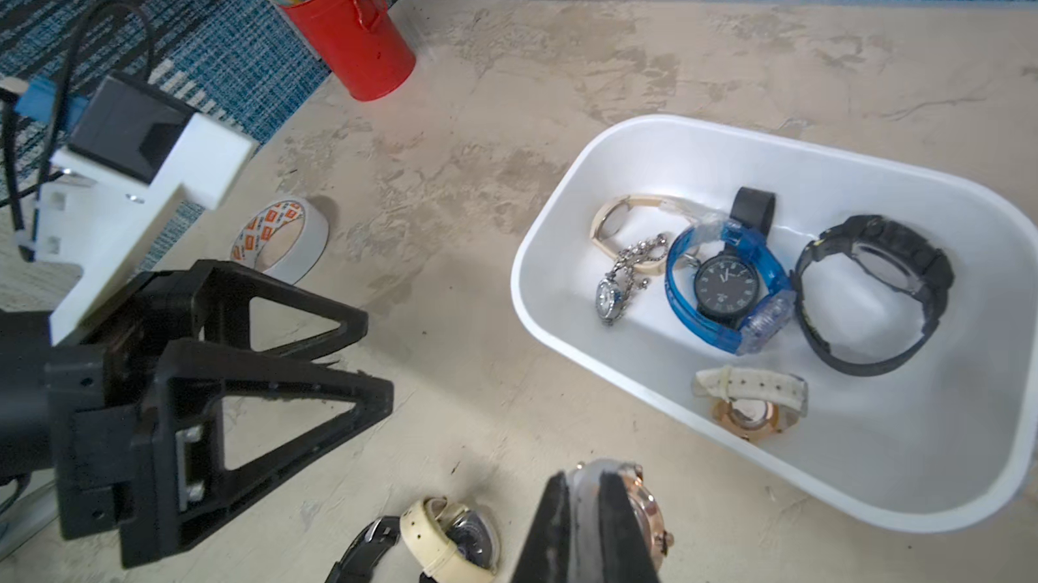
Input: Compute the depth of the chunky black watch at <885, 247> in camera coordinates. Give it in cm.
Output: The chunky black watch at <885, 247> sits about 23.1 cm away.
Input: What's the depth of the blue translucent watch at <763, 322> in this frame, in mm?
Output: Approximately 241 mm.
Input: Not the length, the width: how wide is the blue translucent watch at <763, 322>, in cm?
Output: I'd estimate 7.8 cm.
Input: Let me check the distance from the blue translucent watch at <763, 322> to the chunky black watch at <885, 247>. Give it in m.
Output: 0.072 m or so.
